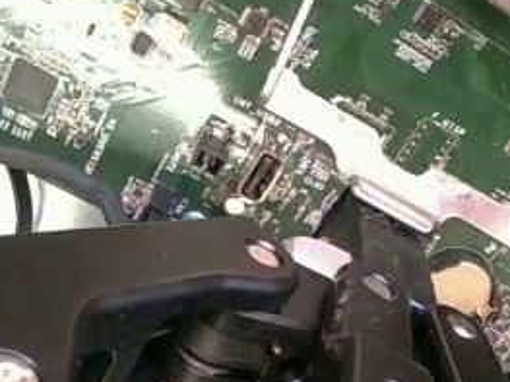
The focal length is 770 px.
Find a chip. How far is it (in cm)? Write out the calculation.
Position in the image: (31, 88)
Opposite edges: (8, 77), (52, 98)
Apparent size = √((52 − 8)² + (98 − 77)²) = 49 px
Real size ≈ 1.1 cm
Depth = focal length × real size ÷ apparent size = 770 × 1.1 ÷ 49 = 17.3 cm
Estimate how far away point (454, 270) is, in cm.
20.9
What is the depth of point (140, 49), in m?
0.181
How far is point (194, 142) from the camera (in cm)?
19.5
